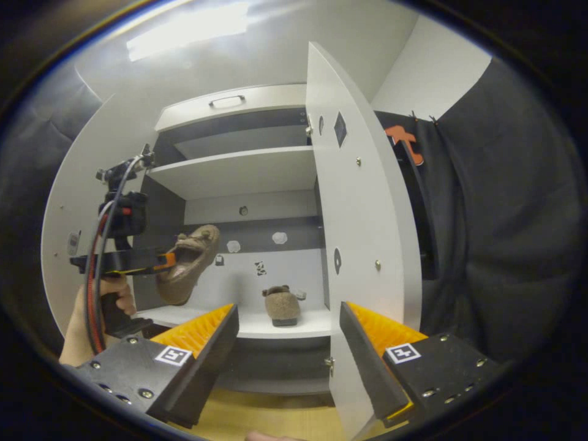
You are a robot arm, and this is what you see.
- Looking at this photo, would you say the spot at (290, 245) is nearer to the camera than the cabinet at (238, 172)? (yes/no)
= No
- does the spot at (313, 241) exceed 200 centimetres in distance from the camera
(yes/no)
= No
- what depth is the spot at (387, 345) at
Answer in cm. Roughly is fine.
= 7
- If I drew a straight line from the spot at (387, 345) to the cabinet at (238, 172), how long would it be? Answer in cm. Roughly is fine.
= 57
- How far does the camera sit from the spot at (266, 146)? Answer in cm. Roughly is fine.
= 68
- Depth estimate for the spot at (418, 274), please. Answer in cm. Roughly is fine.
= 10
